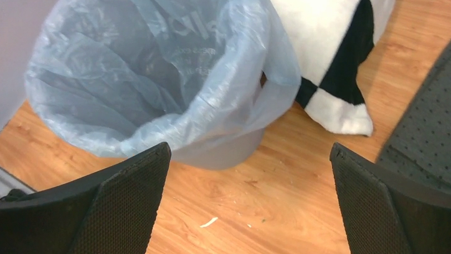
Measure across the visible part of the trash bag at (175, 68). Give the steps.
True size: about 30.0 cm
Edge pixels: (28, 68), (298, 68)
Size in the image = 298 - 28 = 270 px
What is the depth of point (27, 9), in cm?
63.3
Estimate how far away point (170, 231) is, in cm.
47.1
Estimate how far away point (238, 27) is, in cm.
25.8
